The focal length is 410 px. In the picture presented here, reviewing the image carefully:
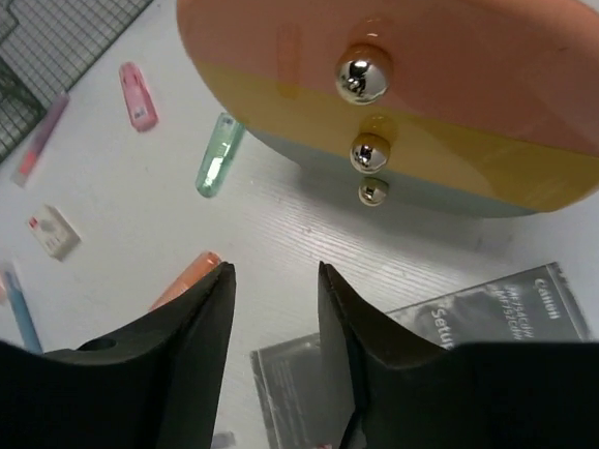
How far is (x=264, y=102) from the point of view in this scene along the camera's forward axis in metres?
0.241

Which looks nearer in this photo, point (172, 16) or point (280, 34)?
point (280, 34)

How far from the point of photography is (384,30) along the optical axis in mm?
151

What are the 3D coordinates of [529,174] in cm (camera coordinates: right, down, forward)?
(11.5, -2.5, 20.3)

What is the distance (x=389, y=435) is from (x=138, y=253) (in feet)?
1.272

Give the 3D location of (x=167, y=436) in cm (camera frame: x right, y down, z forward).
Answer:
(-2.3, 3.7, 7.0)

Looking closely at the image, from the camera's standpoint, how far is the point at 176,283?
377 millimetres

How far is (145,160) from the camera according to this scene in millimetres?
425

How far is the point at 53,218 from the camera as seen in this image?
42.7 cm

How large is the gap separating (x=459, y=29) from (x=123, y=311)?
1.225ft

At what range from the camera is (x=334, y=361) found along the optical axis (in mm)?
101

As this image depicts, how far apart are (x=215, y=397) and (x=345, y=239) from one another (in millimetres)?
255

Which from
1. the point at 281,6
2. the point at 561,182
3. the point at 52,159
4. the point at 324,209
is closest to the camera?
the point at 281,6

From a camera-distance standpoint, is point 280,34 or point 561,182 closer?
point 280,34

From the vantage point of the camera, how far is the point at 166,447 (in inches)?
2.82

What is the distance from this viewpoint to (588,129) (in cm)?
15.9

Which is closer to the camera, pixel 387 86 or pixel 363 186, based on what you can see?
pixel 387 86

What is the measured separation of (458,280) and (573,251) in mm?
89

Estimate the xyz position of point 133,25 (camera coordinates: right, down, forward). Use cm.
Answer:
(-19.4, -23.4, 47.1)

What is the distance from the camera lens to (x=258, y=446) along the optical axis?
13.26 inches

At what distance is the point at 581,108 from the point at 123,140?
1.365 ft

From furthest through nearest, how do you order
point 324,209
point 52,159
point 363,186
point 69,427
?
1. point 52,159
2. point 324,209
3. point 363,186
4. point 69,427

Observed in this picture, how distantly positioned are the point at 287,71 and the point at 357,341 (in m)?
0.156
